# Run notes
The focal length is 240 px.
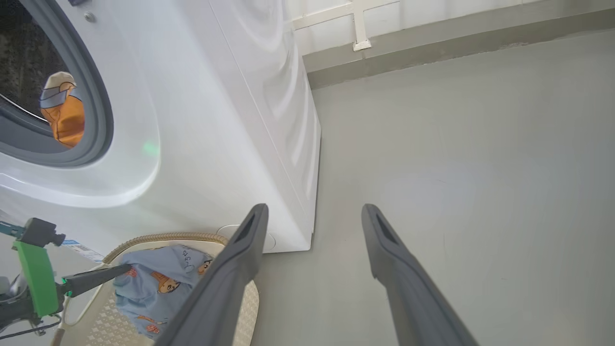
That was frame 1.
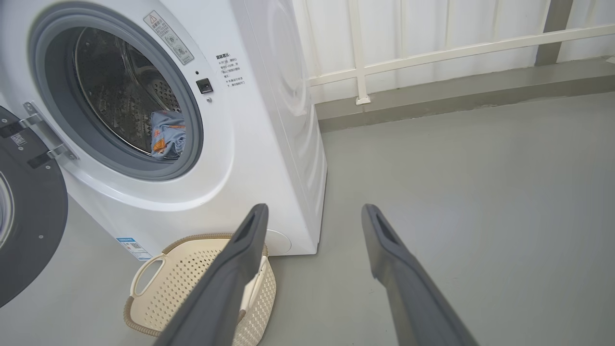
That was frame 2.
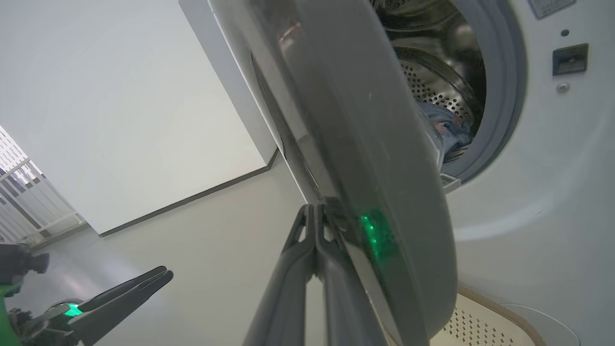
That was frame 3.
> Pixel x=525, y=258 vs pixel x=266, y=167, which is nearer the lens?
Pixel x=525, y=258
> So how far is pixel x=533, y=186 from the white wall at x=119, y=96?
Approximately 184.2 centimeters
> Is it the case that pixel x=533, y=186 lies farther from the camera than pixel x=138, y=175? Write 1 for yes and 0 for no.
0
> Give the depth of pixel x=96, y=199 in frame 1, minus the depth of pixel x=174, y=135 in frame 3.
-110.8 centimeters
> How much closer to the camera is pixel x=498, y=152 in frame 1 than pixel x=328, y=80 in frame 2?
56.1 centimeters
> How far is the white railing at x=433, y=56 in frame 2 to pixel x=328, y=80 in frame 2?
Approximately 44.3 centimeters
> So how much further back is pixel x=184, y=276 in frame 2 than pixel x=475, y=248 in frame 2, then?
Approximately 8.3 centimeters
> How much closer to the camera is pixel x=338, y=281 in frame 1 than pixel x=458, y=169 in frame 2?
31.6 centimeters
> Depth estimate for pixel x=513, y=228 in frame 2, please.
Approximately 49.6 centimeters
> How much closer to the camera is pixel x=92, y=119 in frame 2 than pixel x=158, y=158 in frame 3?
107.4 centimeters
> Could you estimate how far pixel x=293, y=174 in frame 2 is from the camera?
Approximately 45.1 centimeters
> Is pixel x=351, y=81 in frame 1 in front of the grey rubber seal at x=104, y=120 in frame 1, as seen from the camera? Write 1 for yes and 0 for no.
0
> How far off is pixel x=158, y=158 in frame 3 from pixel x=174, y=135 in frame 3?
Approximately 22.6 centimeters
